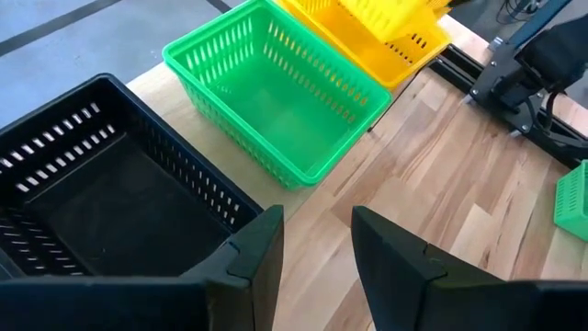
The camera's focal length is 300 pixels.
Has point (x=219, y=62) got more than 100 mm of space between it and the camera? Yes
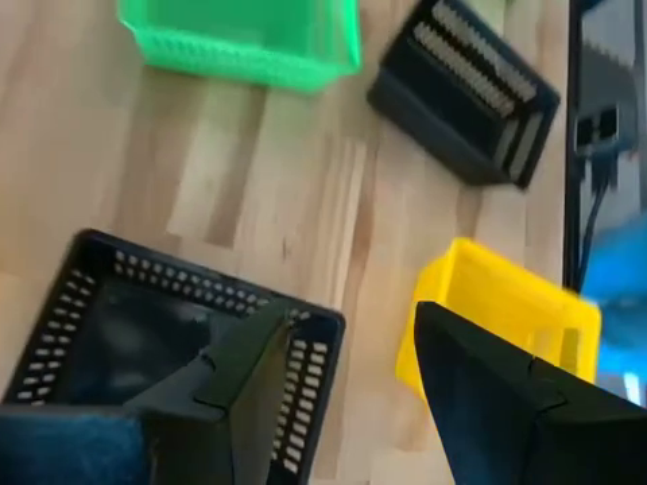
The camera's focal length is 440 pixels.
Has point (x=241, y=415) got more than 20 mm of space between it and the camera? Yes
